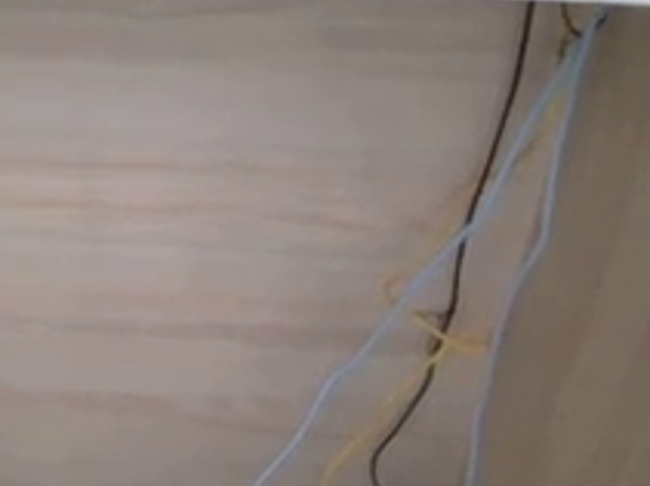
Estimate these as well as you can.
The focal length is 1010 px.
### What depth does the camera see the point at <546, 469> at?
35.7 inches

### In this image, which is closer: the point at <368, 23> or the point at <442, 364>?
the point at <368, 23>

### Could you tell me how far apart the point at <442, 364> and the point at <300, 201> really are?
10.4 inches

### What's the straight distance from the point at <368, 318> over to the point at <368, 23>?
12.9 inches

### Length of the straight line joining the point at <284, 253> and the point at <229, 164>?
4.5 inches

